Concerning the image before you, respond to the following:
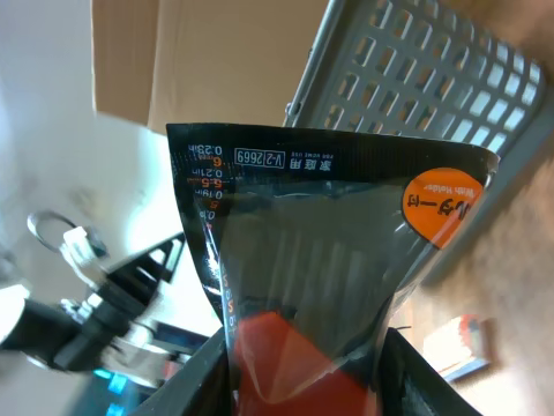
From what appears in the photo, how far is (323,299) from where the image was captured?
0.252ft

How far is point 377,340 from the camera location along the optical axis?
76 mm

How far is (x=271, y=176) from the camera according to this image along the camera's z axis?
0.08 meters

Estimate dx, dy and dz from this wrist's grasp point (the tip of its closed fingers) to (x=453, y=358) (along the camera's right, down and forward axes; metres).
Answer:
(0.178, 0.124, 0.284)

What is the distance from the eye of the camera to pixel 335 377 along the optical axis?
74mm

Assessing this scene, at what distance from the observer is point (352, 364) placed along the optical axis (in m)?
0.07

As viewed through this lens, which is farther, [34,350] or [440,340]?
[34,350]

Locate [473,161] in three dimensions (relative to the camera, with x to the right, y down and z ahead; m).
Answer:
(0.041, -0.010, 0.074)

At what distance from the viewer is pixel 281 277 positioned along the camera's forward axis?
0.08 metres

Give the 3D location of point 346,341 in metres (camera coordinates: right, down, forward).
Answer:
(0.014, 0.027, 0.075)

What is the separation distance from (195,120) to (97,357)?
63.8 centimetres

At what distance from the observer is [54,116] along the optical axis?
2.81 meters

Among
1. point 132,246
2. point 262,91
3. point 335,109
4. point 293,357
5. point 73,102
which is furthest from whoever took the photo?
point 132,246

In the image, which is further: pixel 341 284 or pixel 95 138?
pixel 95 138

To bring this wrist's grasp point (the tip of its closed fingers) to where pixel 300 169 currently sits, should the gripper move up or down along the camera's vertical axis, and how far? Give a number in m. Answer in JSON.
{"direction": "up", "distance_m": 0.043}

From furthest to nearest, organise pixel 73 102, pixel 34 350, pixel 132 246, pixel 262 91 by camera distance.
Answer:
pixel 132 246 > pixel 73 102 > pixel 262 91 > pixel 34 350

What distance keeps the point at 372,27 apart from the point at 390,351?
0.34 m

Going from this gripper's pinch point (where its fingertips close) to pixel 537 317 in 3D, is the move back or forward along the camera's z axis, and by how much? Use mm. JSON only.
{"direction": "forward", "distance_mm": 234}

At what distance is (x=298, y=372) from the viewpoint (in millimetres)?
74

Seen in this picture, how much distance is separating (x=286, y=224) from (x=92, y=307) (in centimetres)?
46.1

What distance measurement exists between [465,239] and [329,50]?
31.0 centimetres

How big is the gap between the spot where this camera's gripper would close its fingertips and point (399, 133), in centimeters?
35.0

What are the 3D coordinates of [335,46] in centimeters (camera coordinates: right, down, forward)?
(5.5, -15.1, 34.7)

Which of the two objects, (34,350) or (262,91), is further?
(262,91)

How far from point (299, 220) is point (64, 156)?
336.3cm

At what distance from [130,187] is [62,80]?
87.7cm

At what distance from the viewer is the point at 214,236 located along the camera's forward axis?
0.267 ft
